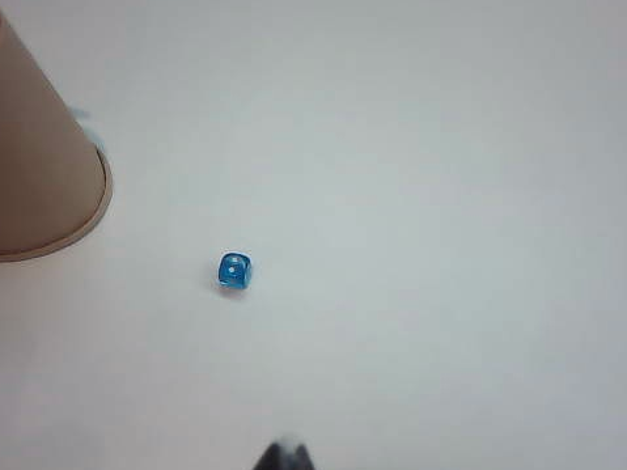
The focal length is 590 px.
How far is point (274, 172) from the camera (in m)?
0.295
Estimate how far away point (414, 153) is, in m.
0.307
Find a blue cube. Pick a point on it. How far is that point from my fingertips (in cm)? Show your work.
Where the fingertips would meet: pixel (286, 446), depth ≈ 9.6 cm
Blue cube: pixel (234, 269), depth ≈ 25.1 cm
Forward = object depth - fingertip depth = 25.1 - 9.6 = 15.5 cm
Right of the fingertips ≈ -3.7 cm
Down from the fingertips ≈ -1.4 cm
Distance = √(forward² + right² + down²) = √(15.5² + (-3.7)² + (-1.4)²) = 16.0 cm
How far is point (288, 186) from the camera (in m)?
0.292
